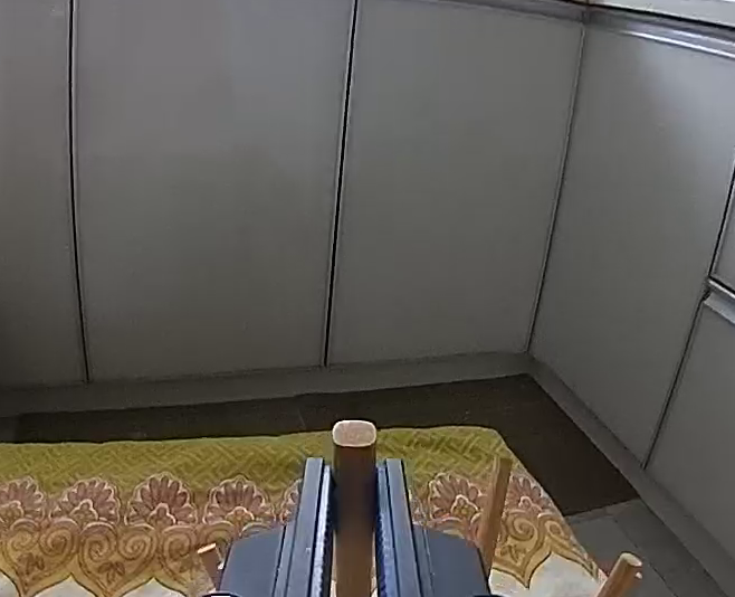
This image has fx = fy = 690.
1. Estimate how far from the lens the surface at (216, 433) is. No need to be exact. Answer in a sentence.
The surface at (216, 433) sits about 1.08 m away.
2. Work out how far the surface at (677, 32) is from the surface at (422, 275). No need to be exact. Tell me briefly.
Somewhere around 0.58 m.
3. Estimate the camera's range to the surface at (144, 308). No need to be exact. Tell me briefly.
1.03 m.
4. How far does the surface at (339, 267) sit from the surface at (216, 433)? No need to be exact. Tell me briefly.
About 0.33 m apart.
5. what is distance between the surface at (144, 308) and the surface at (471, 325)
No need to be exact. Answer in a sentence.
It's about 0.58 m.
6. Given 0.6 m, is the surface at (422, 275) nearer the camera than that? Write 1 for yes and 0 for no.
0
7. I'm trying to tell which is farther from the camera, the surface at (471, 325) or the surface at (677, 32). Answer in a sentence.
That would be the surface at (471, 325).
